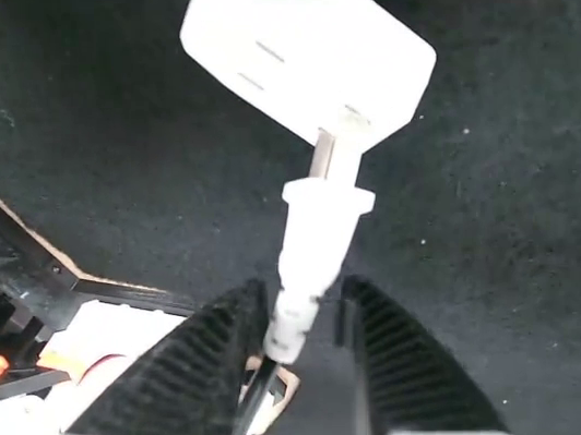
From the camera, how far is the point at (252, 264), in centimeters? Round it. Just the number.
18
I want to know how far the point at (184, 241) is from the camera. (Unit: centimeters) Round it. Just the number.
18
At what distance from the camera does the socket block at (306, 50) appear, in centimeters? Round it. Just the number.
10
I'm wondering how far the socket block at (306, 50) is from the point at (184, 241). (Unit: centimeters) Round it. Just the number.
10
30 cm — is the point at (256, 261) closer than that to the camera? True or false?
True.
How far into the scene is the point at (442, 181), counting from the camera, in centimeters? Round it. Just the number.
14
What's the camera depth reading for the point at (312, 277), in centimeters? Round it. Just the number.
11
How far into the scene is the point at (457, 75), counting from the camera, in centimeters? Round it. Just the number.
12
